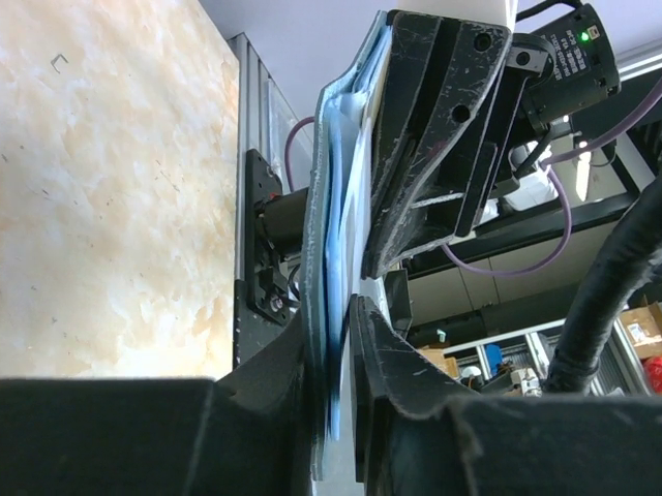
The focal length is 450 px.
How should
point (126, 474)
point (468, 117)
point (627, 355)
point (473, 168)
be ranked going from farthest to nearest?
point (627, 355) → point (473, 168) → point (468, 117) → point (126, 474)

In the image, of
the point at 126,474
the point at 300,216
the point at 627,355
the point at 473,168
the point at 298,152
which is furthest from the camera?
the point at 627,355

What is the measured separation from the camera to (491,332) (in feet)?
13.292

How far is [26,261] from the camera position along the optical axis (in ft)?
0.698

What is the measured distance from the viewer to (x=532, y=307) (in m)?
4.123

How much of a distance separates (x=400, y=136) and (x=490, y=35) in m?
0.060

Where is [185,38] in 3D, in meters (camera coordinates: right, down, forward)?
(-0.146, -0.210, 0.448)

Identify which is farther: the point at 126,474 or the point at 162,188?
the point at 162,188

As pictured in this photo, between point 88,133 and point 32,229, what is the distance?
0.084m

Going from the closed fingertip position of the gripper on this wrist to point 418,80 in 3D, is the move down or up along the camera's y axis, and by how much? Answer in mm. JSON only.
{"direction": "up", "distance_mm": 95}

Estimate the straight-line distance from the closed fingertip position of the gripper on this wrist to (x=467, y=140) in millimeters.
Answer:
115

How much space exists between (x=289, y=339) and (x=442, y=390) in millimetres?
42

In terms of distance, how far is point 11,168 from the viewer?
22.0 centimetres

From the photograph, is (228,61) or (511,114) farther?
(228,61)

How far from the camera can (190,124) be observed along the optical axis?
40.7 cm

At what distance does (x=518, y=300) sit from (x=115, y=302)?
4435 millimetres

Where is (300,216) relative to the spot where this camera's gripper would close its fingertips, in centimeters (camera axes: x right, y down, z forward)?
(-3.3, -5.0, 29.1)

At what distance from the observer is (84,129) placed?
0.276m

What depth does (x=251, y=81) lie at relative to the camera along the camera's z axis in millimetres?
600

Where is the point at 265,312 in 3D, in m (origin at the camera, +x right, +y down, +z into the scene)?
(-0.061, 0.060, 0.416)

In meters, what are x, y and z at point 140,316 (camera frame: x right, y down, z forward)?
(-0.116, 0.042, 0.273)

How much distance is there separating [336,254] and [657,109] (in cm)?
100.4

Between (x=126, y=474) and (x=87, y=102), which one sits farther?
(x=87, y=102)

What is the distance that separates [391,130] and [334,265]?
0.103 meters

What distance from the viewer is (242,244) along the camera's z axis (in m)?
0.430

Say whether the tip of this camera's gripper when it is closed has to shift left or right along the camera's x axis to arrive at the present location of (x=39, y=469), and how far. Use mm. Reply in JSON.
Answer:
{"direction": "left", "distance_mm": 22}

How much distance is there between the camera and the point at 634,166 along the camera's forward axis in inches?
167.81
